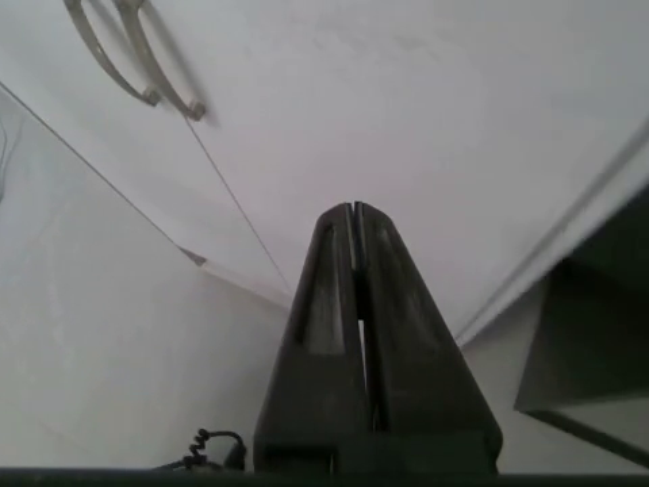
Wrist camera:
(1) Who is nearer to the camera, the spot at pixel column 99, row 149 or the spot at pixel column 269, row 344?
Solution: The spot at pixel column 99, row 149.
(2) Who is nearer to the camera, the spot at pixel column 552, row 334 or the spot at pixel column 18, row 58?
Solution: The spot at pixel column 18, row 58.
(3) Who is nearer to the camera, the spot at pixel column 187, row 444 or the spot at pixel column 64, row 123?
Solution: The spot at pixel column 64, row 123.
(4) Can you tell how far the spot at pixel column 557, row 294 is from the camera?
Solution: Approximately 34.0 in.
